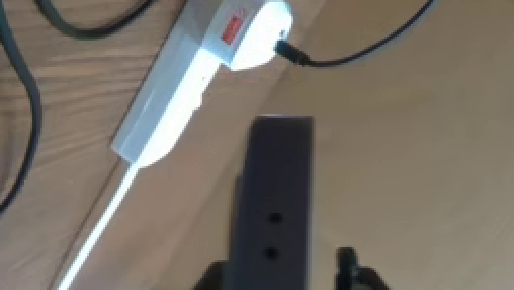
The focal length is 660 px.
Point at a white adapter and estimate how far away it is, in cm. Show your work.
Pixel: (233, 19)
Edges: (178, 16), (264, 62)
Size in the image = sqrt((264 - 178)^2 + (62 - 16)^2) = 98 px
Actual size ≈ 6.2 cm
Distance from the camera = focal length * actual size / size in the image = 660 * 6.2 / 98 = 41.8 cm
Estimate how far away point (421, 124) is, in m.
0.785
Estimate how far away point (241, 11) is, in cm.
40.1
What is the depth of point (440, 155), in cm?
78.3
